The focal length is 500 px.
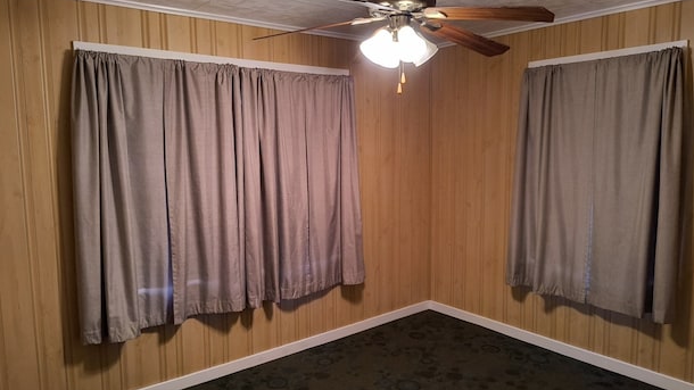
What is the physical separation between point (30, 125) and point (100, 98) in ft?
1.25

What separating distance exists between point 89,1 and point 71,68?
15.4 inches

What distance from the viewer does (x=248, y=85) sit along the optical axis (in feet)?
11.0

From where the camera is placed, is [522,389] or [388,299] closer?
[522,389]

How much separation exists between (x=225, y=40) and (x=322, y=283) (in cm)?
189

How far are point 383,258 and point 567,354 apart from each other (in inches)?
61.9

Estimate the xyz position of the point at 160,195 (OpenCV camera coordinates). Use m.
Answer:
(-1.12, 0.00, 3.04)

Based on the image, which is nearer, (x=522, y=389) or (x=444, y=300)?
(x=522, y=389)

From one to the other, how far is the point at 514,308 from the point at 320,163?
1947 millimetres

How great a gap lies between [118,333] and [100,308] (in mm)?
182

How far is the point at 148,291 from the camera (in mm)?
3034

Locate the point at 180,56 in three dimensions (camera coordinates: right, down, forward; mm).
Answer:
(-1042, -867, 3143)

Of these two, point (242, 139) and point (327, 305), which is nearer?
point (242, 139)

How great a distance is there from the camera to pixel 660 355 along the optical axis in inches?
125

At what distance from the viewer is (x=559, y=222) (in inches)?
140

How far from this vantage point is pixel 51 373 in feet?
9.26

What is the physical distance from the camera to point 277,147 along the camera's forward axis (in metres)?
3.51

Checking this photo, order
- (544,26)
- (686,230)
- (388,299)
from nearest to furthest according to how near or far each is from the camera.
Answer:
(686,230) → (544,26) → (388,299)

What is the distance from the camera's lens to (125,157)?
9.44ft

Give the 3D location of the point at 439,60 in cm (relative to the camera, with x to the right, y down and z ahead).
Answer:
(81, -118, 441)

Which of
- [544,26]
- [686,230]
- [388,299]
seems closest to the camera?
[686,230]

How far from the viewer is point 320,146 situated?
3.73 m

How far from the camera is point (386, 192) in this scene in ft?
14.1
